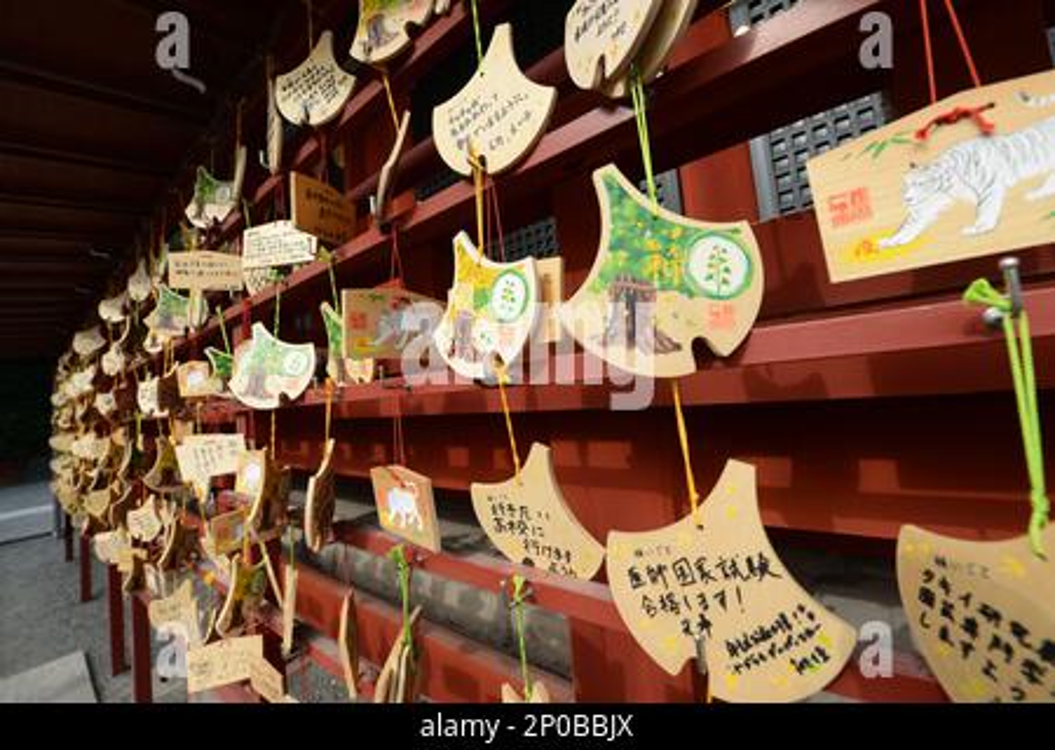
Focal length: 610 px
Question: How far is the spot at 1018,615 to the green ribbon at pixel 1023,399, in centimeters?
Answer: roughly 7.6 centimeters

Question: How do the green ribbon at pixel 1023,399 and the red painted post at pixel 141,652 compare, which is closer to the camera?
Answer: the green ribbon

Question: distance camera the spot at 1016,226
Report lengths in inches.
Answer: roughly 8.5 inches

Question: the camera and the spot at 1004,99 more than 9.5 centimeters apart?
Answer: yes

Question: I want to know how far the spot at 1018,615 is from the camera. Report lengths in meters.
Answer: roughly 0.217 meters

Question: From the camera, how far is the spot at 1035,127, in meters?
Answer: roughly 0.215 meters

